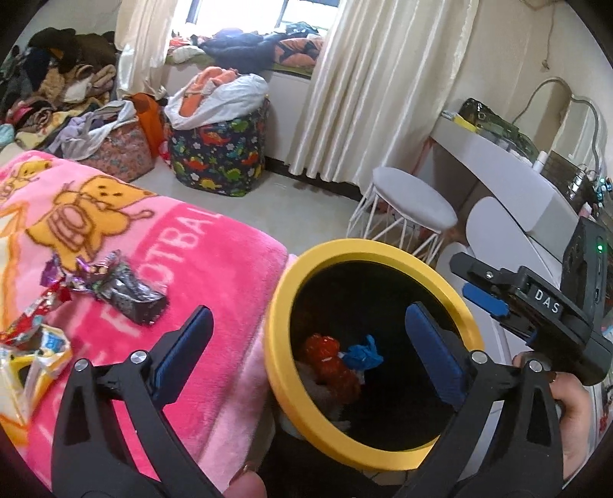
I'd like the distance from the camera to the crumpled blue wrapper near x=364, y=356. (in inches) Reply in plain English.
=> Along the camera's viewing axis, the crumpled blue wrapper near x=364, y=356 is 14.1in out.
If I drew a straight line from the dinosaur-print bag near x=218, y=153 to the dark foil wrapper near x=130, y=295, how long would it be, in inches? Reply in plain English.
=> Taking depth into account, the dinosaur-print bag near x=218, y=153 and the dark foil wrapper near x=130, y=295 are 37.5in apart.
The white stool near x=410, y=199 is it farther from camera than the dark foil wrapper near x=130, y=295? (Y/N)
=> Y.
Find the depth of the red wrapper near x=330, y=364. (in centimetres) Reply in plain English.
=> The camera is separated from the red wrapper near x=330, y=364 by 35.1cm.
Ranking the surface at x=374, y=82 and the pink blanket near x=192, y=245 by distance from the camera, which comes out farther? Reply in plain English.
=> Of the surface at x=374, y=82 and the pink blanket near x=192, y=245, the more remote from the camera is the surface at x=374, y=82.
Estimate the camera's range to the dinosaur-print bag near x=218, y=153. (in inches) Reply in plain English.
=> The distance between the lens and the dinosaur-print bag near x=218, y=153 is 38.0in.
